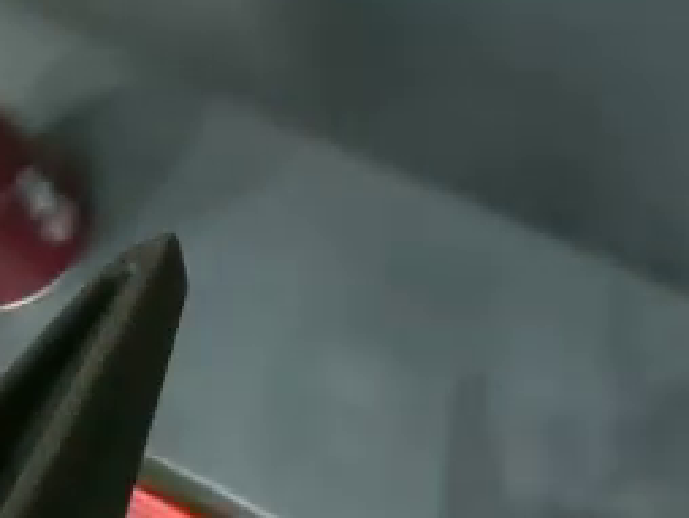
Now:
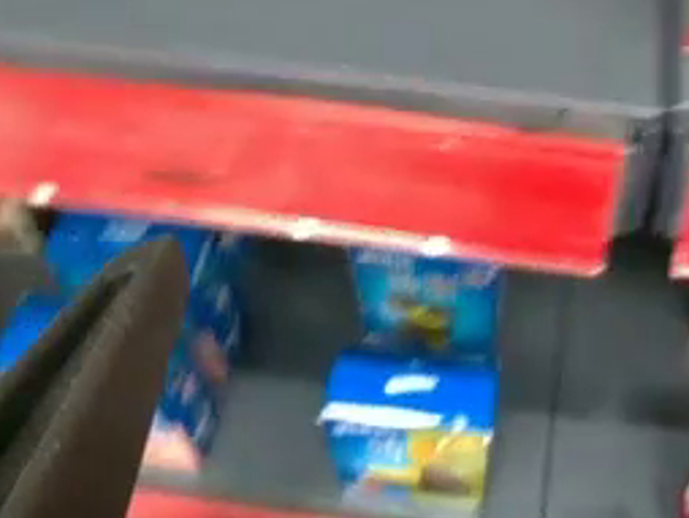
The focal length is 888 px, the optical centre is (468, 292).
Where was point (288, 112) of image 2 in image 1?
out of view
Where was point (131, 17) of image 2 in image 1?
out of view
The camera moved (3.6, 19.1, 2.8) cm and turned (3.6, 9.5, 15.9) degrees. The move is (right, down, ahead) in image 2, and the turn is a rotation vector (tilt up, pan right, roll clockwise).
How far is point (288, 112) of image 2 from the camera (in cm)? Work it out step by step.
Match in image 1: out of view, so can't triangulate
Depth ≈ 24.5 cm
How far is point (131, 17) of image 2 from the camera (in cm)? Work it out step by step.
Match in image 1: out of view, so can't triangulate
Depth ≈ 25.8 cm
